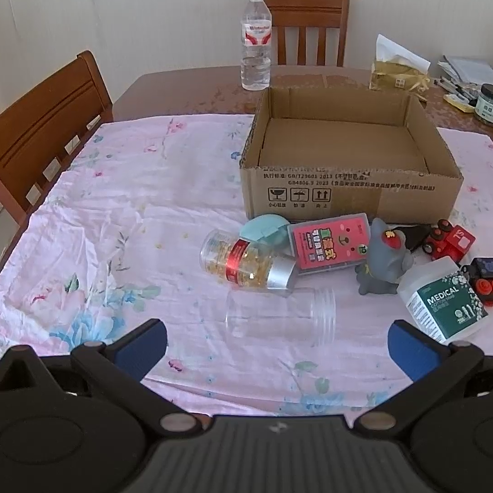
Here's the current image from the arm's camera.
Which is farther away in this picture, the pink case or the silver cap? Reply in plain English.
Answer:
The pink case lies farther out.
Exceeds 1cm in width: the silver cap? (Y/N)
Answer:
Y
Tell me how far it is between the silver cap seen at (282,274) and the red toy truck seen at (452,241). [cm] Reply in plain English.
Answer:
About 19.5cm, straight-line.
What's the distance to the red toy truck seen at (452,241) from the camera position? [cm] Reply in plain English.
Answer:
The camera is 34.1cm from the red toy truck seen at (452,241).
